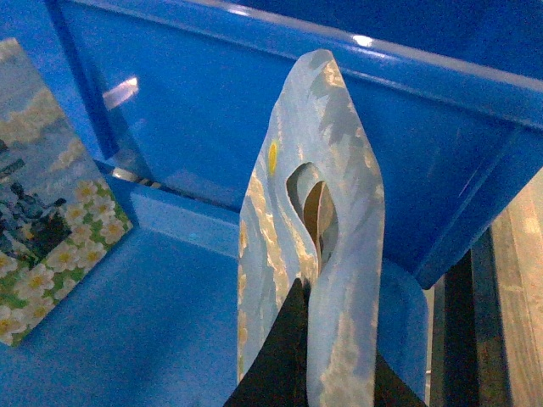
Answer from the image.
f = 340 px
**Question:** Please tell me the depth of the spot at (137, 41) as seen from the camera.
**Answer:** ~21.5 centimeters

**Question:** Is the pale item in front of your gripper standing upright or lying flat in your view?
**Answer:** It appears upright in my view, with its rounded end at the top.

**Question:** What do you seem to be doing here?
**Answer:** I seem to be handling a pale blue patterned item with a hole in it, over a blue surface.

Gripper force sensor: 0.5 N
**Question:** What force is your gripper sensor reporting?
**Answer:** 0.5 N

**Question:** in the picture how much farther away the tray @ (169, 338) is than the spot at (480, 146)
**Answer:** ~5.8 centimeters

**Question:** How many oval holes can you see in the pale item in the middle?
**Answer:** Just one.

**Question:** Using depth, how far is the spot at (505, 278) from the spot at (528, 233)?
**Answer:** ~6.6 centimeters

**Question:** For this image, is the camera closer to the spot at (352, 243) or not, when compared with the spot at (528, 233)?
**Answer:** yes

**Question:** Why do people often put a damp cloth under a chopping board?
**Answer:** It stops the board from sliding around while they cut.

